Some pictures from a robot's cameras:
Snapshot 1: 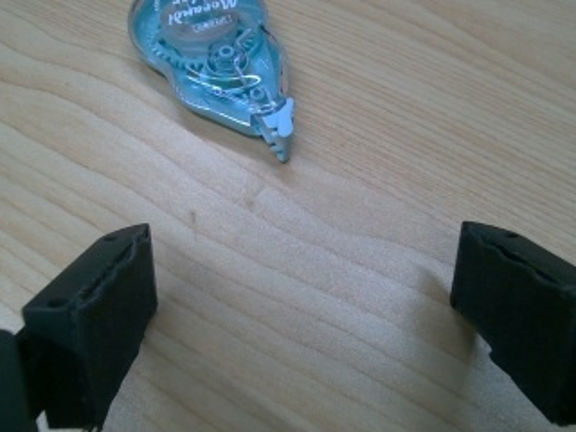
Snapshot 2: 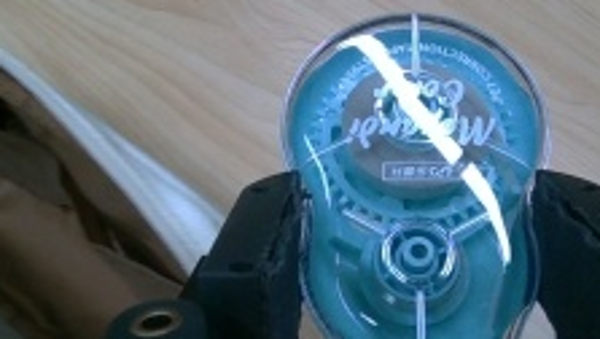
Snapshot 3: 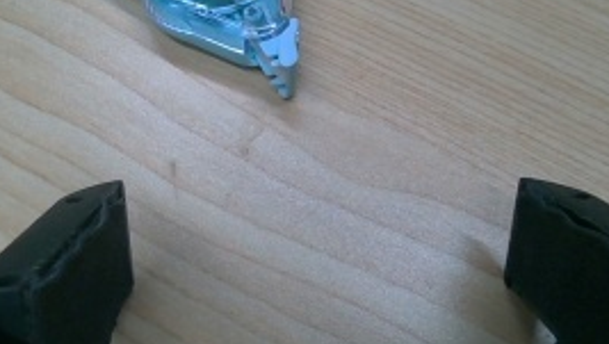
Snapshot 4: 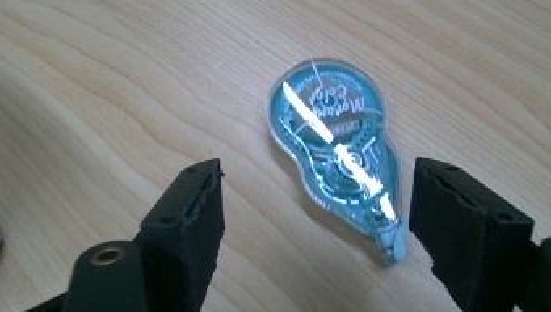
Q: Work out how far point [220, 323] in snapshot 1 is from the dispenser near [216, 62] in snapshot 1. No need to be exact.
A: Best guess: 9 cm.
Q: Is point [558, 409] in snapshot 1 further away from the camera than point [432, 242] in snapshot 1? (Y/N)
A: N
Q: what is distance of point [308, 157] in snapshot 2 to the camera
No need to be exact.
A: 11 cm or so.
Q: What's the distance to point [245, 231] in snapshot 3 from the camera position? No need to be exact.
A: Estimated at 11 cm.
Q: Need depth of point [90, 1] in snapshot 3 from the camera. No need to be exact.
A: Approximately 14 cm.
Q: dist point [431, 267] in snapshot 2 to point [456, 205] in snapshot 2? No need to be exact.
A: Just about 1 cm.
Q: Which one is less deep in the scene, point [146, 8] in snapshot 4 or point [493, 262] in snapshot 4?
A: point [493, 262] in snapshot 4
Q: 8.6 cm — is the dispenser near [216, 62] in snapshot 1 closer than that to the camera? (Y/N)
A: N
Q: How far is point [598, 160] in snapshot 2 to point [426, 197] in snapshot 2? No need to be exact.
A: I get 20 cm.
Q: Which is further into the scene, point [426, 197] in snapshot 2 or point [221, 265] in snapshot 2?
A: Point [426, 197] in snapshot 2, it's more distant.
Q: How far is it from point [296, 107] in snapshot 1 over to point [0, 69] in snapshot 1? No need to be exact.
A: Around 11 cm.
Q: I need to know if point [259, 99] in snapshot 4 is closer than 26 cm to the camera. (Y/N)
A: Y
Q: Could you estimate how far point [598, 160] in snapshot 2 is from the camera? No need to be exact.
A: 26 cm from the camera.
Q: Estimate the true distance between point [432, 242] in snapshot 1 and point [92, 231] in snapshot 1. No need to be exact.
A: About 10 cm apart.
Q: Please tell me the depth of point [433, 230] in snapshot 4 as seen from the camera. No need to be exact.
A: About 9 cm from the camera.
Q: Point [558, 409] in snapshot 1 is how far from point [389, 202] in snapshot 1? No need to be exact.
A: Looks like 7 cm.
